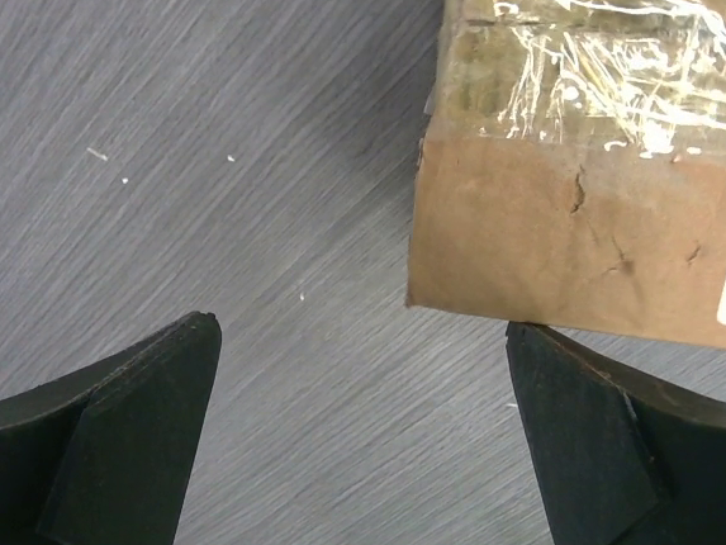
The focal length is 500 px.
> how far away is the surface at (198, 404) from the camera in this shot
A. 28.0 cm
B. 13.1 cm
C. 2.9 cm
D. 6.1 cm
B.
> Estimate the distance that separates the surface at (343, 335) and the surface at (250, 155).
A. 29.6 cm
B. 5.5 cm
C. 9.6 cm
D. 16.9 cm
C.
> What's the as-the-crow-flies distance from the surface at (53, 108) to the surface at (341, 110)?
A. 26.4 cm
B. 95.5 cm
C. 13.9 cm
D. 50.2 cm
C.
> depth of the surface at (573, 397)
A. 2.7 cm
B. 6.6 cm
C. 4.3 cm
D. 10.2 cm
D.
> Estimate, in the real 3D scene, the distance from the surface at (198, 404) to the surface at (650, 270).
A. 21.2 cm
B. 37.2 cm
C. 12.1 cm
C.
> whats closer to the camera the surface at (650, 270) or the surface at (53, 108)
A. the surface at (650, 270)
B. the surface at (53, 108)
A.
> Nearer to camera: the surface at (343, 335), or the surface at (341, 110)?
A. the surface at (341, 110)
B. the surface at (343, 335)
A.
